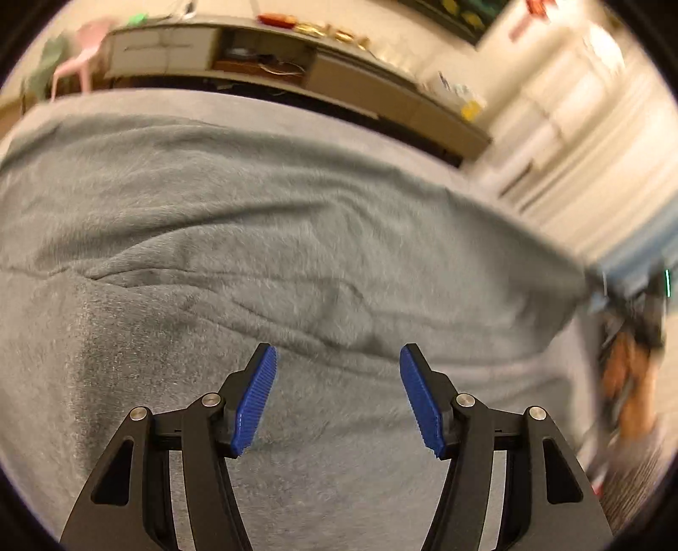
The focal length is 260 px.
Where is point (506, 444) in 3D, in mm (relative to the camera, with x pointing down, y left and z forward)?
(52, -55, 58)

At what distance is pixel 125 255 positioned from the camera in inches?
4.80

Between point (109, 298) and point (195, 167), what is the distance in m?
0.115

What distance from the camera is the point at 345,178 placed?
21.7 cm

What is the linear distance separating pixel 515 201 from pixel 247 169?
210.1cm

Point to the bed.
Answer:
(140, 99)

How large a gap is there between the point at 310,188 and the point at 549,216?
6.609ft

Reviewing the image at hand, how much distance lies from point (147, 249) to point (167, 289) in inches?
1.17

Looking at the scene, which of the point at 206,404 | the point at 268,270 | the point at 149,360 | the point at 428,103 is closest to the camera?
the point at 206,404

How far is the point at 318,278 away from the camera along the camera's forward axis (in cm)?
16.9

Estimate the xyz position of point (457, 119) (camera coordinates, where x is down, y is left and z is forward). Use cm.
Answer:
(-97.1, -74.0, 121.7)

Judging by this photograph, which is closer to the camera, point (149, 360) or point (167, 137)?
point (149, 360)

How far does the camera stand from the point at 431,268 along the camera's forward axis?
22.0 centimetres

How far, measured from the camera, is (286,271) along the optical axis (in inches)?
6.40

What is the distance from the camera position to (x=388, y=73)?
1034 millimetres

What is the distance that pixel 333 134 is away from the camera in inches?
10.47

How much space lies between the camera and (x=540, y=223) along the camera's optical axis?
4.784ft

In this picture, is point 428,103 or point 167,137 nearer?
point 167,137

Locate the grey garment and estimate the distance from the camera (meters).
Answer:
(263, 237), 0.164 meters
